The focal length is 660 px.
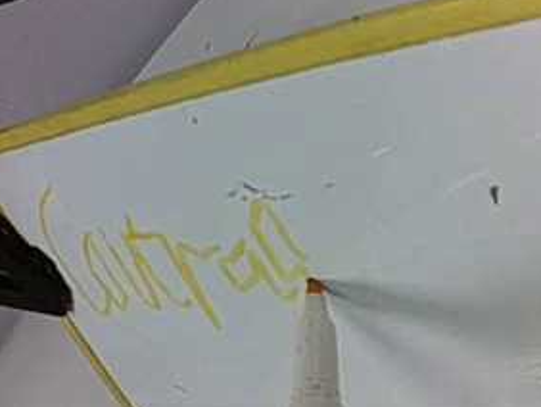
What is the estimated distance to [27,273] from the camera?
20.4cm

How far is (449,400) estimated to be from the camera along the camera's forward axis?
0.459 ft

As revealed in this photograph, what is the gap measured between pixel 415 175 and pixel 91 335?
0.472ft

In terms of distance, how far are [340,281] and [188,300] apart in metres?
0.051

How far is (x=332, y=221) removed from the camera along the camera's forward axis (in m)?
0.129

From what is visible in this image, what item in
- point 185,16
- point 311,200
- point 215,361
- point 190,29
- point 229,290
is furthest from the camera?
point 185,16

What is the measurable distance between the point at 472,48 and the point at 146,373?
6.19 inches

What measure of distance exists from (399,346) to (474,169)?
5.0 centimetres

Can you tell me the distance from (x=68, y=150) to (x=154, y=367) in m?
0.078

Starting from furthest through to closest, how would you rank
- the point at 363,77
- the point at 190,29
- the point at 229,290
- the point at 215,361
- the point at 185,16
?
the point at 185,16, the point at 190,29, the point at 215,361, the point at 229,290, the point at 363,77

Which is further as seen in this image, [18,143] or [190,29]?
[190,29]

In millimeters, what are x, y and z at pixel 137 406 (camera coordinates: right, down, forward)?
(-49, 73, 229)

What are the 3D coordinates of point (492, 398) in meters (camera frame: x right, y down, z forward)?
(0.047, 0.043, 0.133)

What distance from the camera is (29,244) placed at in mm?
206

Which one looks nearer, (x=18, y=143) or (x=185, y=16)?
(x=18, y=143)

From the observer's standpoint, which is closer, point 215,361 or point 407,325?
point 407,325

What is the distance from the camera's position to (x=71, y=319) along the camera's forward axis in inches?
8.59

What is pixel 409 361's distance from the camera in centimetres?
14.0

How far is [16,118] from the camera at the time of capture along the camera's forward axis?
65.2 cm

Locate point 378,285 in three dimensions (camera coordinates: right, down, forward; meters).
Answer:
(0.022, 0.017, 0.132)

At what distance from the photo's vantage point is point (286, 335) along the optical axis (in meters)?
0.157

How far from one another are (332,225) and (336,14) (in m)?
0.439

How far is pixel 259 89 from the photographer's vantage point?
0.396 feet
